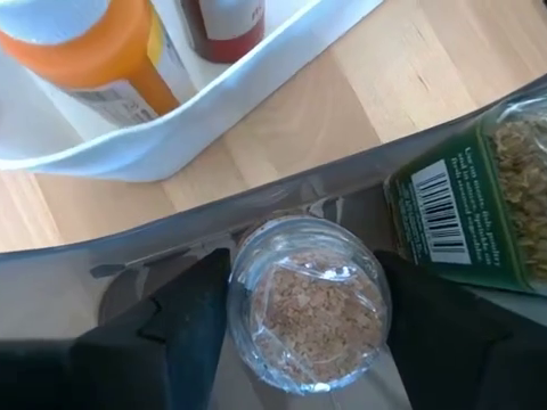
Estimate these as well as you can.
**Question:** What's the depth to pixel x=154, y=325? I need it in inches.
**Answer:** About 2.4 inches.

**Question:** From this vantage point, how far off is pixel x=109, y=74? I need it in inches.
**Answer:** About 3.4 inches.

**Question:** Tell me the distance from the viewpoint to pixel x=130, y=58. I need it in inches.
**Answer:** About 3.4 inches.

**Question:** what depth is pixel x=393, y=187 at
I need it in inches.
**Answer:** About 5.5 inches.

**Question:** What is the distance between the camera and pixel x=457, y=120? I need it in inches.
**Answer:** About 6.3 inches.

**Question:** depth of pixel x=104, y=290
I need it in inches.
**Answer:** About 6.0 inches.

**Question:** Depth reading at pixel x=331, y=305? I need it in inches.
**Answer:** About 3.2 inches.

